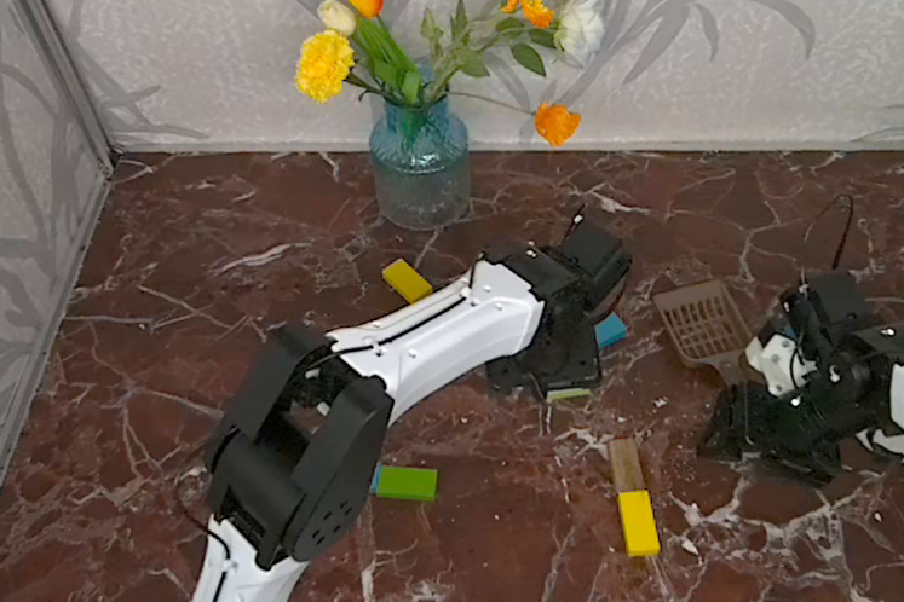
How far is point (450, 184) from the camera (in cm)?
115.0
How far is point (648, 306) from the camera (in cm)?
106.5
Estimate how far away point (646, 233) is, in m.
1.14
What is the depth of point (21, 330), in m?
1.08
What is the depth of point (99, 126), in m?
1.22
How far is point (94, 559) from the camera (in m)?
0.88
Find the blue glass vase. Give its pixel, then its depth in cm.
(420, 155), 105.9 cm
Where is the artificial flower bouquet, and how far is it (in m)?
(345, 52), 0.924 m
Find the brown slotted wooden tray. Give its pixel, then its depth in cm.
(708, 328), 105.2 cm
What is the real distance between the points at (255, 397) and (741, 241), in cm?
74.7
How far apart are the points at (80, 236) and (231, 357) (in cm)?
34.1
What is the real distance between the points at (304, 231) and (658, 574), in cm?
59.5
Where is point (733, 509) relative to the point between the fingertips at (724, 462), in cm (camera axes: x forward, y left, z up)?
3.8, -2.0, -5.8
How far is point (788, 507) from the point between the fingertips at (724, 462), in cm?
10.0
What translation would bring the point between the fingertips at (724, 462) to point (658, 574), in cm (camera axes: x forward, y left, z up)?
-0.5, 6.5, -10.9
